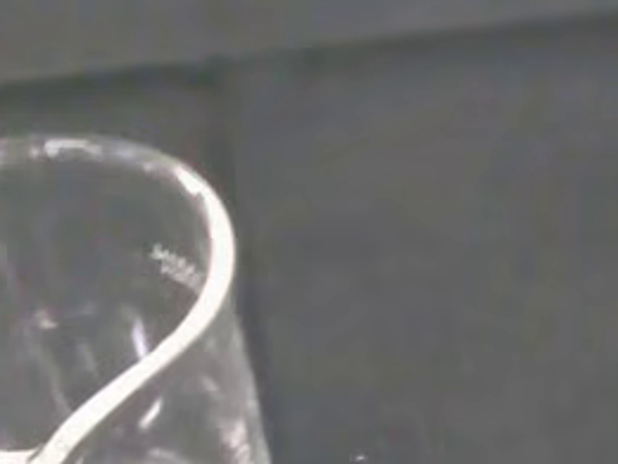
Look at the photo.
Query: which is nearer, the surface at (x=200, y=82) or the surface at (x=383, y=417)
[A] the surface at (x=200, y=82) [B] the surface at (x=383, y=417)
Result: B
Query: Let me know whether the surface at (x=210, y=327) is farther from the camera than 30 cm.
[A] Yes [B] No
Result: B
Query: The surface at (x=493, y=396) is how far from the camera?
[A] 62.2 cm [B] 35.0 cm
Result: B
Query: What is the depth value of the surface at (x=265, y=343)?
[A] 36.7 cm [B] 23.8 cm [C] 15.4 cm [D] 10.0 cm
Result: A
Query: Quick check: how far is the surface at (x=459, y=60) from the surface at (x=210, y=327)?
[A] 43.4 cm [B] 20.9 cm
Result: B
